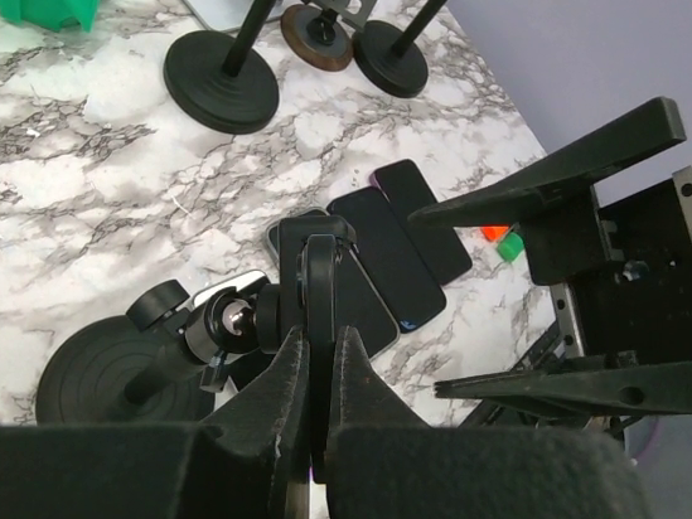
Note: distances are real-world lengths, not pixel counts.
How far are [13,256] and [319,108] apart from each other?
332 millimetres

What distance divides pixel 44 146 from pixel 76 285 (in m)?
0.12

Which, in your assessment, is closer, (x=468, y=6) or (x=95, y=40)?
(x=95, y=40)

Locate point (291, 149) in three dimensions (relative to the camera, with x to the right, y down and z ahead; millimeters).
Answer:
(-55, -111, 505)

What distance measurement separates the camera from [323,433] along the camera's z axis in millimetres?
116

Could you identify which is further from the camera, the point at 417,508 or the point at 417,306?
the point at 417,306

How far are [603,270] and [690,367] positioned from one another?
0.07 meters

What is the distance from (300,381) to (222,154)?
39.5cm

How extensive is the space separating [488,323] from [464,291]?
0.04m

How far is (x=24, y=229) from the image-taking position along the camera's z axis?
1.144 feet

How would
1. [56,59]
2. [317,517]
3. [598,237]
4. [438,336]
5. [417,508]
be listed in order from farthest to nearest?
[438,336] → [56,59] → [598,237] → [317,517] → [417,508]

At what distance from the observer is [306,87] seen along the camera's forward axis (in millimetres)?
553

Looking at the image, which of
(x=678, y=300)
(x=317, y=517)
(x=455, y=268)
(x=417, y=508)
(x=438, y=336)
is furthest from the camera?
(x=455, y=268)

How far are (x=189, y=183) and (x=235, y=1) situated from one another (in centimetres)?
23.6

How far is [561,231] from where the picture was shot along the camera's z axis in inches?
10.21

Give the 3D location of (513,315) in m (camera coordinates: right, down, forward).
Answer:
(0.197, 0.066, 0.576)

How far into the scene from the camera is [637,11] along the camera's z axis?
64.4 centimetres

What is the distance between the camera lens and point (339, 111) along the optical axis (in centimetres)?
56.3

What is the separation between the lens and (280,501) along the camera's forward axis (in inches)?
2.43

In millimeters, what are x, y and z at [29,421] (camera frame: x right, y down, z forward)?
(-198, 102, 305)

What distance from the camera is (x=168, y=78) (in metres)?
0.45

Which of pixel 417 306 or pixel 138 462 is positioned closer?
pixel 138 462

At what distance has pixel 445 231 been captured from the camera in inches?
22.00
